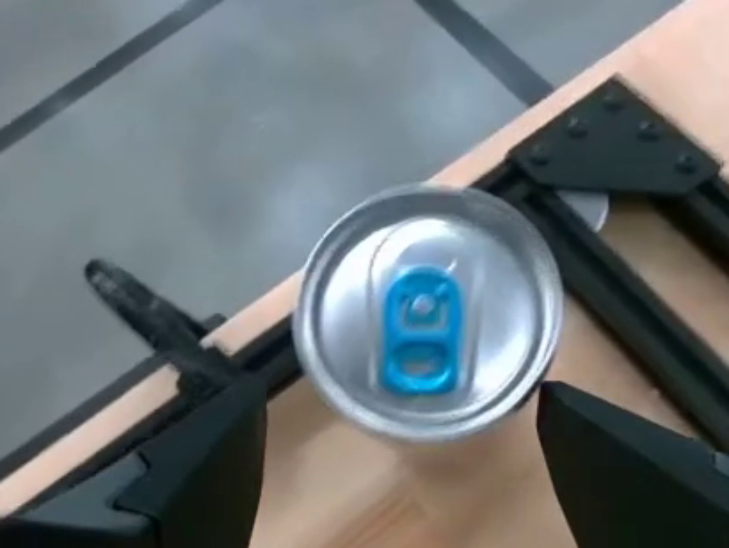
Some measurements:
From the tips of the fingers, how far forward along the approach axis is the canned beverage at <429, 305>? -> 1.0cm.
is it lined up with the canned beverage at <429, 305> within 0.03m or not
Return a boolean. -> True
